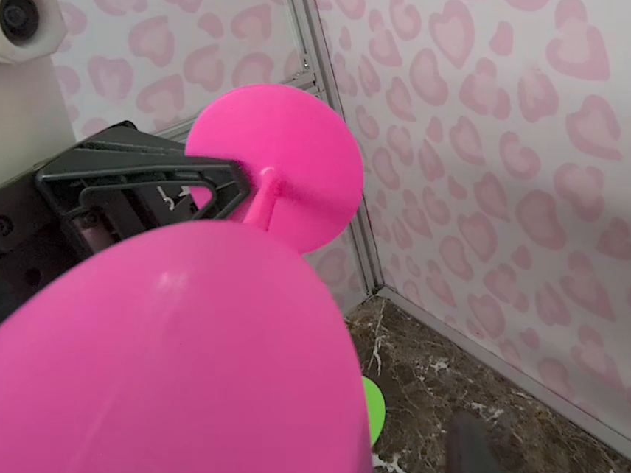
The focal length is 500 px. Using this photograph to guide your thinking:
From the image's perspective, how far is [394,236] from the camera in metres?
0.873

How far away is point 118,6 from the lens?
67.1cm

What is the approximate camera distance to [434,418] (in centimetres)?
68.8

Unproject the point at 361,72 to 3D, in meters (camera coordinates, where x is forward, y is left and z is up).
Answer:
(0.739, -0.073, 0.238)

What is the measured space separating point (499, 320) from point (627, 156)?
1.118 ft

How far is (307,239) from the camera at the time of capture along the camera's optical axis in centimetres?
22.0

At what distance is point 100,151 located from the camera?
8.72 inches

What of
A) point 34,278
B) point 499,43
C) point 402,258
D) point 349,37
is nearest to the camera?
point 34,278

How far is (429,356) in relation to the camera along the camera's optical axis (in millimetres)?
780

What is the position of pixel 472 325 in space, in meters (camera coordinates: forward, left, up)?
(0.779, -0.253, -0.129)

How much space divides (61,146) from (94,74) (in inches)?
19.61

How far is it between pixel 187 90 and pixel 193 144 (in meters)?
0.573

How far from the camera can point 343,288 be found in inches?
38.63

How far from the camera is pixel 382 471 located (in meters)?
0.657

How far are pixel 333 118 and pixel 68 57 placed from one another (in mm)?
585

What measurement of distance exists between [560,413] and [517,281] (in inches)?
6.62

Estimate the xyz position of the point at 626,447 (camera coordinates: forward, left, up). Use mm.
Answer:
(569, -369, -233)

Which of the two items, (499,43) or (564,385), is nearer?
(499,43)

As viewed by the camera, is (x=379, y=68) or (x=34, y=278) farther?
(x=379, y=68)

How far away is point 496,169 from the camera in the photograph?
584 millimetres

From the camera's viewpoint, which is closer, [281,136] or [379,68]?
[281,136]

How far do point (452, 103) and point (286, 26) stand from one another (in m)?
0.326

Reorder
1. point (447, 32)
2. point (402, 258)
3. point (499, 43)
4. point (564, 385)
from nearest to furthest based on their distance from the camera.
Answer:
1. point (499, 43)
2. point (447, 32)
3. point (564, 385)
4. point (402, 258)
